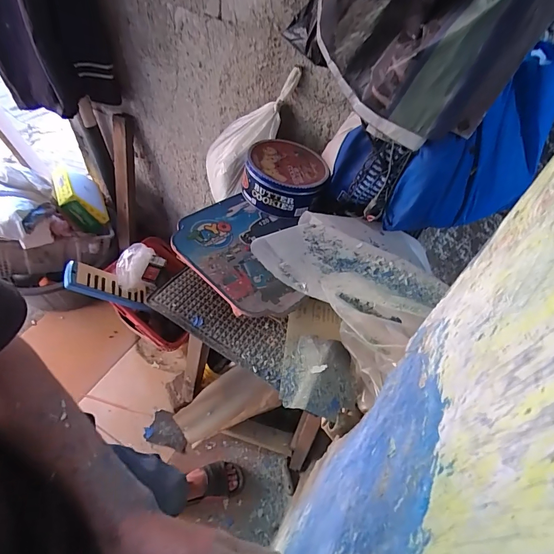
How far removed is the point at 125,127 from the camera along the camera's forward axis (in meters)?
1.30

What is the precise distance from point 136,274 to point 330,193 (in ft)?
2.40

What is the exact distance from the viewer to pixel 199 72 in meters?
0.98

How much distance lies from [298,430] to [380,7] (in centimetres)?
99.5

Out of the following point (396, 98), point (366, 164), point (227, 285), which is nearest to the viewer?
point (396, 98)

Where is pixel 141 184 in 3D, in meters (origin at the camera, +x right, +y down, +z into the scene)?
(-0.557, -0.377, 1.495)

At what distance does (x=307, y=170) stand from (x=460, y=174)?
314 millimetres

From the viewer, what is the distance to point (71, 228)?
1382 millimetres

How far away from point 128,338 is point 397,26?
4.590 feet

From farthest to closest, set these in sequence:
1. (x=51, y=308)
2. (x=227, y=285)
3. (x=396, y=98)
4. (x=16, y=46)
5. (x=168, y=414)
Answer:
(x=51, y=308) > (x=168, y=414) > (x=16, y=46) > (x=227, y=285) > (x=396, y=98)

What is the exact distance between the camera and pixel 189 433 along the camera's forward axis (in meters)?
1.01

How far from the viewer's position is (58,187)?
134.8cm

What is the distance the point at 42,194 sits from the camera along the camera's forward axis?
127.3 cm

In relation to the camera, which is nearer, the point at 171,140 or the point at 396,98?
the point at 396,98

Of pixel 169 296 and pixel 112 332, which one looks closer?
pixel 169 296

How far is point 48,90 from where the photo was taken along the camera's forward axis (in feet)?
3.48

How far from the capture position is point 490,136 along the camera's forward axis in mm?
650

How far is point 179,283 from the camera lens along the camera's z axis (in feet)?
2.60

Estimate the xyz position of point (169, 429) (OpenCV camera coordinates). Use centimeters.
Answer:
(-37.7, 53.1, 127.4)

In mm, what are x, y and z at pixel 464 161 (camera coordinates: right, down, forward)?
(345, -212, 671)

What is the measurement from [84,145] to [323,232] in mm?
1266

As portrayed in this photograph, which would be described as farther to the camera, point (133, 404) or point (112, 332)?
point (112, 332)

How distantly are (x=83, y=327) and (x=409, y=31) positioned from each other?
153.3cm
